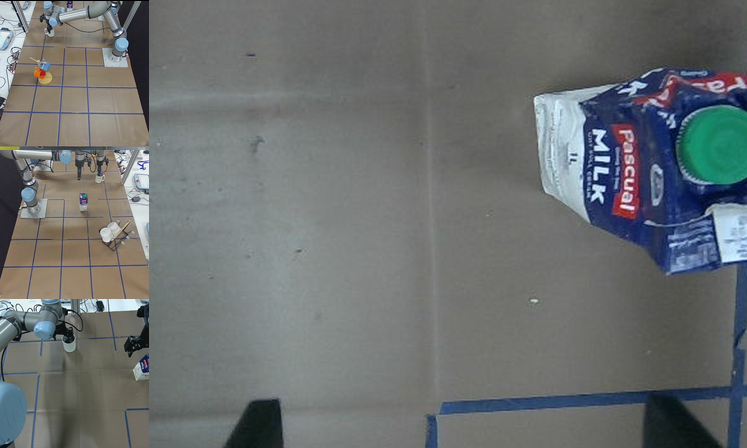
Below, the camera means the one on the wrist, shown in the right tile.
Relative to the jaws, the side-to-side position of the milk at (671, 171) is 9.3 centimeters right.
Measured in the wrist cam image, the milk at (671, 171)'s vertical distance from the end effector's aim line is 5.8 centimeters up.
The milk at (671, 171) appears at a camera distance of 24.5 centimeters.
